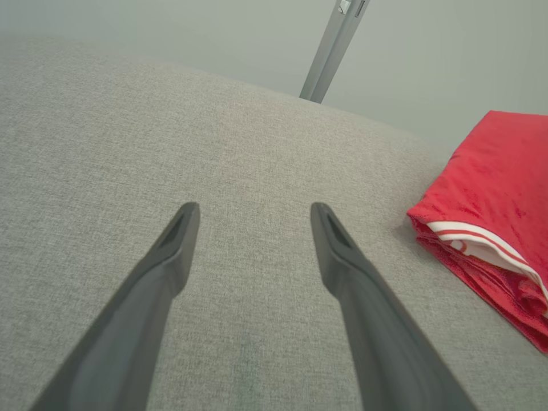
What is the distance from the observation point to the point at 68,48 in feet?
1.003

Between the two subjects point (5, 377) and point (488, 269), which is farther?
point (488, 269)

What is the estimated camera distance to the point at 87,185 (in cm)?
18.0

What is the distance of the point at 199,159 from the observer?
234 millimetres

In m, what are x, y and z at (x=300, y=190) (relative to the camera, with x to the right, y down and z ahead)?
(0.023, -0.013, 0.249)

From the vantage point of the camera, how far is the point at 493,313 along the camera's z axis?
0.752ft

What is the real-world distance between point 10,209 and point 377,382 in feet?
0.677

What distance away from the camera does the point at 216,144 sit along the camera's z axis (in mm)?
254

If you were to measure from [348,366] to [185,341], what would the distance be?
0.310 feet

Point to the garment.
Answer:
[515,211]

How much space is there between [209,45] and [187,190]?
55.3 centimetres

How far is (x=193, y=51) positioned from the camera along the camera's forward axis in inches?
24.56

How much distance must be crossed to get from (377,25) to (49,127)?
68.0 centimetres

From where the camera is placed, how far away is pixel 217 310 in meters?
0.159

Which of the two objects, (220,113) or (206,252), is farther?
(220,113)

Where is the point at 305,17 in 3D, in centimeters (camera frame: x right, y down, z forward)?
(7.0, -41.0, 59.8)

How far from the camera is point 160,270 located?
7.7 cm

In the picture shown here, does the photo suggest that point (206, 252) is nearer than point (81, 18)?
Yes
